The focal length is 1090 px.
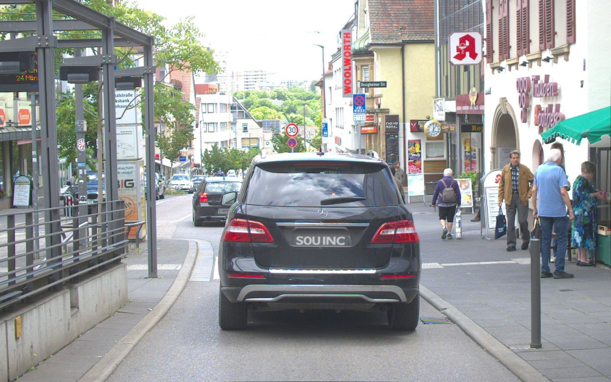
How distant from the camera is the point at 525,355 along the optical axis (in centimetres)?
911

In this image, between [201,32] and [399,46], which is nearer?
[201,32]

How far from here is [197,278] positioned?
15957 millimetres

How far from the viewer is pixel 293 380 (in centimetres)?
800

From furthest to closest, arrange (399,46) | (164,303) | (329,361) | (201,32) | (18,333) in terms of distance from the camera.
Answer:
(399,46) → (201,32) → (164,303) → (329,361) → (18,333)

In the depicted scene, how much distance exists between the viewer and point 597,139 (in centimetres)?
1453

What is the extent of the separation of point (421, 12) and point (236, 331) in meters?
45.3

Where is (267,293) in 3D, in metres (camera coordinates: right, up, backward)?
(-0.31, -0.92, -9.47)

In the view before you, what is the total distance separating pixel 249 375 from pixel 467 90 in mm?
37607

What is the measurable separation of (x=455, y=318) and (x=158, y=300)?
3.62m

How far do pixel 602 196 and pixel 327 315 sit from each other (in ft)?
24.7

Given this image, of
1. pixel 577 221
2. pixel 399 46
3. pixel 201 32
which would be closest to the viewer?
pixel 577 221

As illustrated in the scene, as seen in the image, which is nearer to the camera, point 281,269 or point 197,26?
point 281,269

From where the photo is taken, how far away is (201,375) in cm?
826

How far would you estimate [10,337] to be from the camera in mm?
7414

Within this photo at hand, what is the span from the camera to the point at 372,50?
184 ft

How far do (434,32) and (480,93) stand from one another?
1094 cm

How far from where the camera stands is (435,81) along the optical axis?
53.0m

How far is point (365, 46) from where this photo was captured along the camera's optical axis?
185 ft

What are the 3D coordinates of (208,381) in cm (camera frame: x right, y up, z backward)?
(-70, -143, -807)

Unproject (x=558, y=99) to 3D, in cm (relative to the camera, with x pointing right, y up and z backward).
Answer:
(466, 159, -1991)

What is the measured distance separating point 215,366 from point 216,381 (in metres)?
0.57
